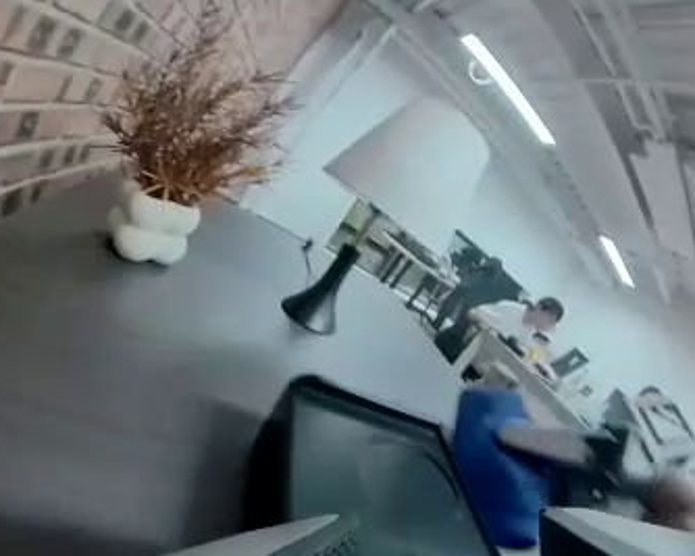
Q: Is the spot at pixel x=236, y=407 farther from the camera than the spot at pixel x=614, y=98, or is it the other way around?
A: the spot at pixel x=614, y=98
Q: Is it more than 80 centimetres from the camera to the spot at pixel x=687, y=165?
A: yes
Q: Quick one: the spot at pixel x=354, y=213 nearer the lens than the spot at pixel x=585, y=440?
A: no
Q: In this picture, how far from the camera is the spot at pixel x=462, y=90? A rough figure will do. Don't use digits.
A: two hundred ninety-three centimetres
